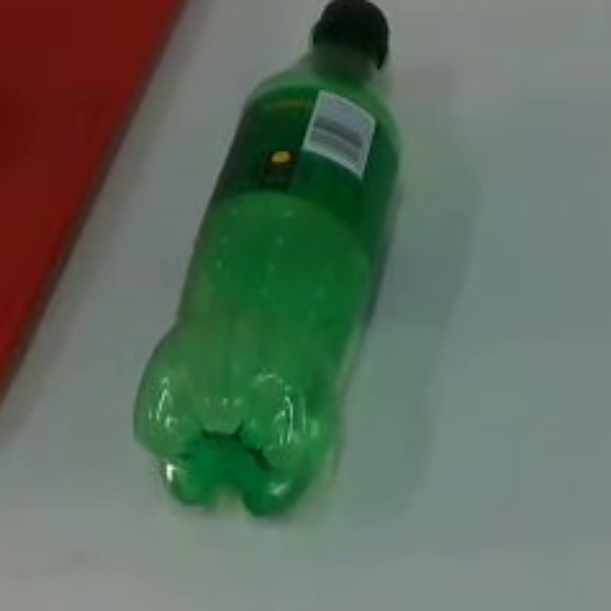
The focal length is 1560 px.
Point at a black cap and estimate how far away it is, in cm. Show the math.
Pixel: (350, 24)
Opposite edges: (321, 15), (388, 39)
Size in pixels = √((388 − 321)² + (39 − 15)²) = 71 px
Actual size ≈ 2.8 cm
Depth = focal length × actual size ÷ size in pixels = 1560 × 2.8 ÷ 71 = 61.5 cm
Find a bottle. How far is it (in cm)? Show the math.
Pixel: (237, 396)
Opposite edges: (199, 232), (376, 276)
Size in pixels = √((376 − 199)² + (276 − 232)²) = 182 px
Actual size ≈ 6.1 cm
Depth = focal length × actual size ÷ size in pixels = 1560 × 6.1 ÷ 182 = 52.3 cm
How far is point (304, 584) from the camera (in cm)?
49.0
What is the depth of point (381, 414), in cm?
53.6
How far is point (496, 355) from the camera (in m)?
0.552
